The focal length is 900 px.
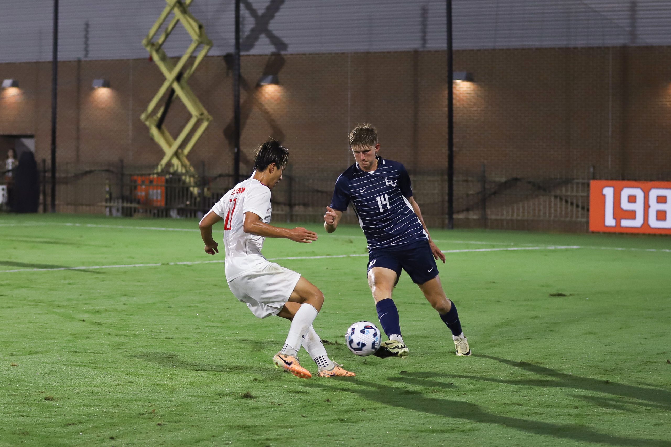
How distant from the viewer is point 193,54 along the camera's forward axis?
32406 millimetres

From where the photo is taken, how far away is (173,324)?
927 cm

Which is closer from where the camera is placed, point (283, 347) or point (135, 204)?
point (283, 347)

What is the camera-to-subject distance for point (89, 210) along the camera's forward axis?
1341 inches

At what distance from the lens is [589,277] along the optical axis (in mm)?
14000

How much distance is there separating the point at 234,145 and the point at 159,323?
22.3m

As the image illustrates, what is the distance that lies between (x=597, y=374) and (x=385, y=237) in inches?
77.8

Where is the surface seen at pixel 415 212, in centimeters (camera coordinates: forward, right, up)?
(760, 68, 9)

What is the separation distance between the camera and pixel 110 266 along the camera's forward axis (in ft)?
49.7

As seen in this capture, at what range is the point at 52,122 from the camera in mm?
33656

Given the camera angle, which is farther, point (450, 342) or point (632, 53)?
point (632, 53)

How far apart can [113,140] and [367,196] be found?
28395 mm

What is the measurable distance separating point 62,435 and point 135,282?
307 inches

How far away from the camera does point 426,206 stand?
92.8 feet

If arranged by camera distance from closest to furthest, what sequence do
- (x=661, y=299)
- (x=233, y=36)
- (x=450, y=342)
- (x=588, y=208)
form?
(x=450, y=342)
(x=661, y=299)
(x=588, y=208)
(x=233, y=36)

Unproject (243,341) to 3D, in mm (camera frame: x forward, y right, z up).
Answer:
(8344, -854, -1094)

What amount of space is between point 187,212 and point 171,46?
253 inches

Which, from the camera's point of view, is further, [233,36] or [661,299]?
[233,36]

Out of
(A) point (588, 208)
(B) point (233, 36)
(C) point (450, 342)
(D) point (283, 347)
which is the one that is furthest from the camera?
(B) point (233, 36)

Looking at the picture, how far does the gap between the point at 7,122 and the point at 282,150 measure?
3222 cm

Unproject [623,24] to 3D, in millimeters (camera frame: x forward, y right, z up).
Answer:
(26438, 8500, 5847)

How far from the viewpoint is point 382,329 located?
791 centimetres

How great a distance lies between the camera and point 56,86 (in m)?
33.8
